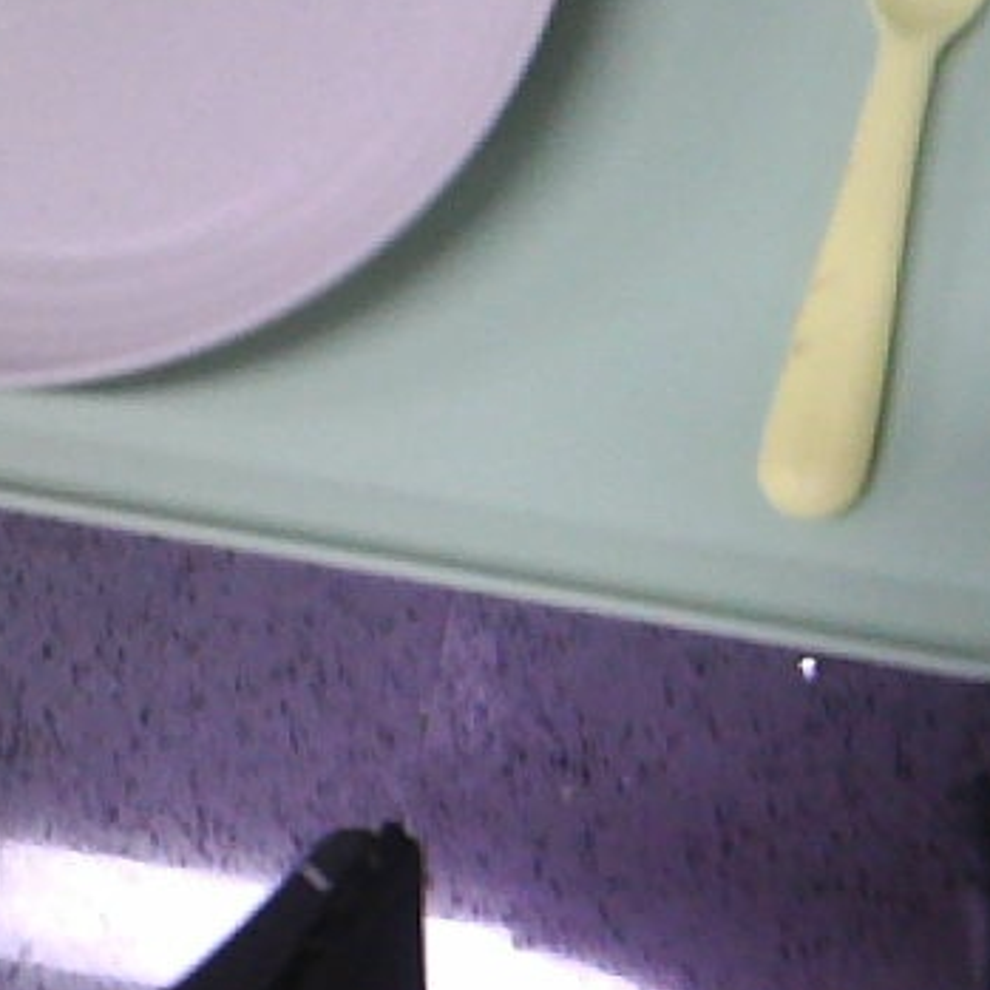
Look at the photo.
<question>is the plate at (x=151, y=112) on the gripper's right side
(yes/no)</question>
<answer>no</answer>
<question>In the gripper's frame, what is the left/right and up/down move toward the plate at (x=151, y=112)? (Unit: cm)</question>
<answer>Move the gripper 11.5 cm left and 5.1 cm up.</answer>
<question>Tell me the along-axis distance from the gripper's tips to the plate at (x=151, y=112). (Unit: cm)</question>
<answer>22.0 cm from the fingertips.</answer>
